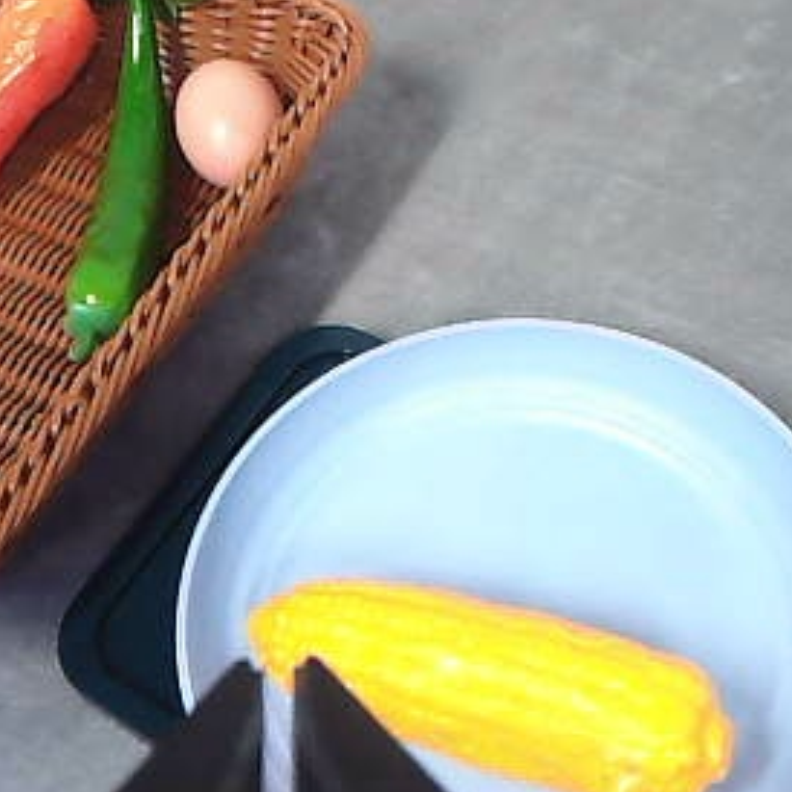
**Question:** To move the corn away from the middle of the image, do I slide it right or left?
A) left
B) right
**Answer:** B

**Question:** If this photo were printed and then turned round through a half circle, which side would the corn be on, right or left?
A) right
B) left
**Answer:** B

